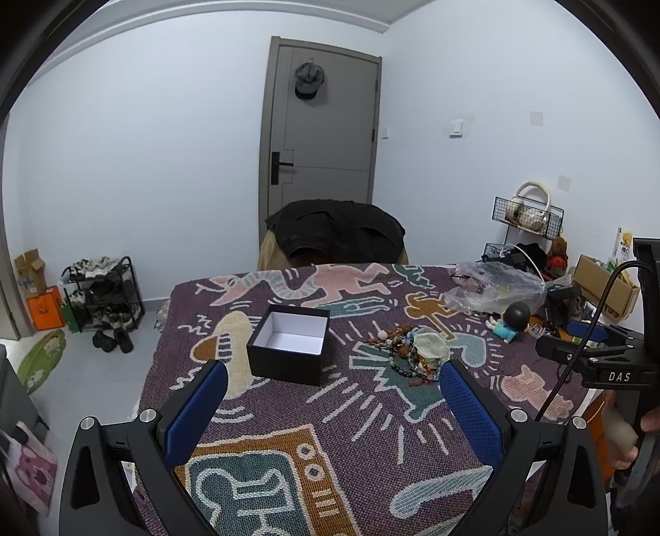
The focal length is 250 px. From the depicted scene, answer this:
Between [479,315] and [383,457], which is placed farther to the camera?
[479,315]

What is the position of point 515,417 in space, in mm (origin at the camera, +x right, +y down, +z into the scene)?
(63, 45, 62)

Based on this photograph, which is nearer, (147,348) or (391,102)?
(147,348)

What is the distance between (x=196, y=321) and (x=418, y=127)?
1582 millimetres

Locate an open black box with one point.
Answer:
[288,344]

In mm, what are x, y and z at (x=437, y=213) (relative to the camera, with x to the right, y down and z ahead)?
(594, -415, 1316)

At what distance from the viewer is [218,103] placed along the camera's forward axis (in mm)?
1248

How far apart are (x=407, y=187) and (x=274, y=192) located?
3.016 feet

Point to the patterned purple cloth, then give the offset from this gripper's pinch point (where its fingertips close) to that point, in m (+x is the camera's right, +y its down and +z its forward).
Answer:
(330,412), offset (-0.003, 0.130, 0.173)

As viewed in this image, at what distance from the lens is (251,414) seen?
28.7 centimetres

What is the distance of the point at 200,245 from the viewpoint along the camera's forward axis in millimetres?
1651

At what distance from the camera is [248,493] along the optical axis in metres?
0.187

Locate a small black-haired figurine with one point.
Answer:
(509, 322)

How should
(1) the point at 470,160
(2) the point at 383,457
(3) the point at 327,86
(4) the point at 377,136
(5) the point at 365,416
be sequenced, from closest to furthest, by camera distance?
(2) the point at 383,457, (5) the point at 365,416, (1) the point at 470,160, (3) the point at 327,86, (4) the point at 377,136

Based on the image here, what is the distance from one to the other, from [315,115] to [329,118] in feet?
0.363

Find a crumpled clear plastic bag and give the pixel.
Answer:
(495, 289)

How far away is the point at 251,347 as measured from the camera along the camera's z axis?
32.6 cm

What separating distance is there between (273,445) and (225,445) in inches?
2.29

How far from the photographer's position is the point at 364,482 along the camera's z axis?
213 mm

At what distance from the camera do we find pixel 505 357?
0.398m

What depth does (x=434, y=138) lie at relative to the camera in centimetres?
120.4
